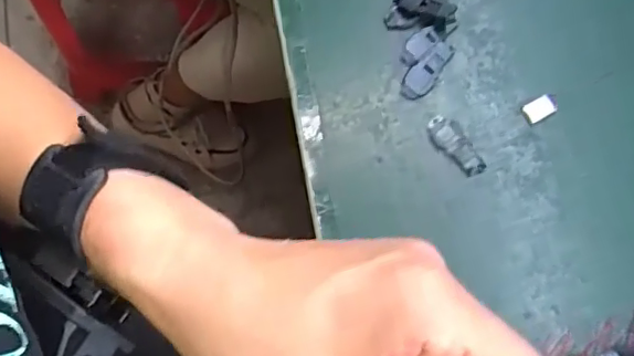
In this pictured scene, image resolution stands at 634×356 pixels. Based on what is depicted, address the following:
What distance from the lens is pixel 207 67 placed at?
0.843 metres

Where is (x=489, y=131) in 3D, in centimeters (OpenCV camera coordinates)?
(9.8, -2.7, 35.6)

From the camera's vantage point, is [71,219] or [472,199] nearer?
[71,219]

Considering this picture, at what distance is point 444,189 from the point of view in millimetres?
348

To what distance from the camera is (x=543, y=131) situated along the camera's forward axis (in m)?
0.356

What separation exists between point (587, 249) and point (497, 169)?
0.063 metres

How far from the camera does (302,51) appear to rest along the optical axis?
1.222ft

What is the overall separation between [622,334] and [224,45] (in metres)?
0.621

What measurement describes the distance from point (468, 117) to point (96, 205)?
0.217 metres

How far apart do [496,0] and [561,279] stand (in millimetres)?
170

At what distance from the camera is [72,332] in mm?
228

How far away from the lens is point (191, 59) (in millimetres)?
844

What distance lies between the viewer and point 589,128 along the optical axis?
351 millimetres

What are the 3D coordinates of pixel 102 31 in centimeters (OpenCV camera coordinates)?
(-40.2, -27.4, 116.9)

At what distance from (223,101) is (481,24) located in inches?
22.19

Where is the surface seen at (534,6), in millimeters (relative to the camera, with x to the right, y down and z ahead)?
(133, -105, 382)

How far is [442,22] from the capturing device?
369mm

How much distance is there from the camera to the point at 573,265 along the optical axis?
332 mm

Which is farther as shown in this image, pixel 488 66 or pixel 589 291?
pixel 488 66

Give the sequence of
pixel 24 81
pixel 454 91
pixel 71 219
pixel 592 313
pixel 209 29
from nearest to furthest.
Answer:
pixel 71 219, pixel 24 81, pixel 592 313, pixel 454 91, pixel 209 29

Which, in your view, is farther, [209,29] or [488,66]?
[209,29]

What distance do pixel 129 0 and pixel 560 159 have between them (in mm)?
943

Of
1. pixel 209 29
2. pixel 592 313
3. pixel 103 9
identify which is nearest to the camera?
pixel 592 313
